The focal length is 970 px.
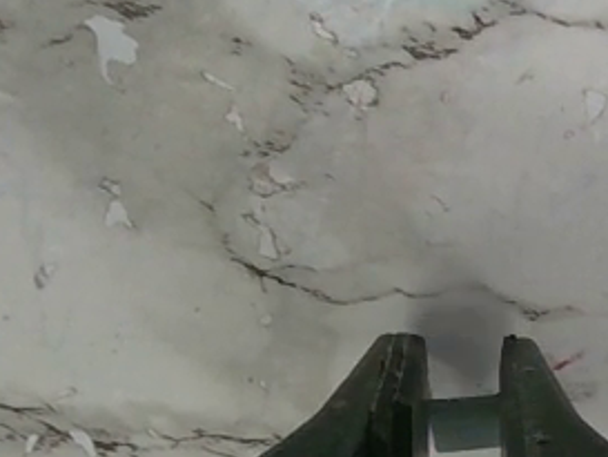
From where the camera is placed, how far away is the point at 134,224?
15.8 cm

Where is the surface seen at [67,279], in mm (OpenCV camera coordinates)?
(-37, 8, 166)

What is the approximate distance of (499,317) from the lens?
0.152 meters

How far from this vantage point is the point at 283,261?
0.510 feet

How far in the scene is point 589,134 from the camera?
13.4cm

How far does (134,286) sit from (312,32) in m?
0.054

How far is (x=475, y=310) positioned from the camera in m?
0.153

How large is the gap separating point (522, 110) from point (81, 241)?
0.073 m

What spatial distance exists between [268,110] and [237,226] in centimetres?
2.1

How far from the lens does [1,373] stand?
0.587 ft

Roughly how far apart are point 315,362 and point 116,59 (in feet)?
0.189

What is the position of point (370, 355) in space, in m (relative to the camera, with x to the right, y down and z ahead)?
(0.010, 0.017, 0.133)

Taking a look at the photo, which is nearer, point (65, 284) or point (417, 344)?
point (417, 344)

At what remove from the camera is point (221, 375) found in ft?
0.556

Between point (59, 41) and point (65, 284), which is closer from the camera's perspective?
point (59, 41)

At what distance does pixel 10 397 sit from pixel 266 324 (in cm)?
5.0

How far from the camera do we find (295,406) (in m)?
0.170

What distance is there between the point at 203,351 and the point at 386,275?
35mm

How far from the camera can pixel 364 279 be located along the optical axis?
154 millimetres

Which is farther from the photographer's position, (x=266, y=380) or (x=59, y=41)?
(x=266, y=380)

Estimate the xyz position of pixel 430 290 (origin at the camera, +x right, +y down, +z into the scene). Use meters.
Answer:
(0.020, 0.010, 0.152)
